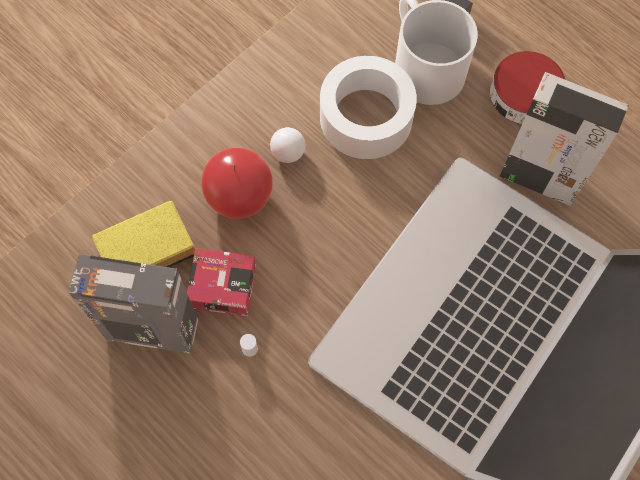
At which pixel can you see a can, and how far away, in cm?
(520,82), 108.9 cm

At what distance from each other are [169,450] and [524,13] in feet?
4.489

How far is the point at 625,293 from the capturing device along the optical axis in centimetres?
96.3

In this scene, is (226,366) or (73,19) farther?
(73,19)

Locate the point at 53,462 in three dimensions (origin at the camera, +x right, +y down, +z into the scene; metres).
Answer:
(-0.277, 0.231, 0.962)

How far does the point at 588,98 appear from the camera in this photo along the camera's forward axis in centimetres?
91.5

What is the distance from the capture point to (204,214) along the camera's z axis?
106.4 cm

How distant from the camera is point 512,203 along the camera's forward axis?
1058 mm

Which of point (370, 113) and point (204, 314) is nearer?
point (204, 314)

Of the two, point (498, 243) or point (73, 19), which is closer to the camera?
point (498, 243)

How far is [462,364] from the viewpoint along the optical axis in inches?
38.97

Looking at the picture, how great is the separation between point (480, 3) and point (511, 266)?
1106 millimetres

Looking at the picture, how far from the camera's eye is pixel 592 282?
3.350ft

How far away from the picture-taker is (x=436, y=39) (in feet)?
3.727

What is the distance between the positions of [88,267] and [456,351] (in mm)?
397

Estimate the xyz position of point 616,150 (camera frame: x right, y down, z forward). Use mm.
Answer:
(351, -106, 1097)

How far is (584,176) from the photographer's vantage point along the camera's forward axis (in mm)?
999

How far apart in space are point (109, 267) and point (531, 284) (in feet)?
1.507
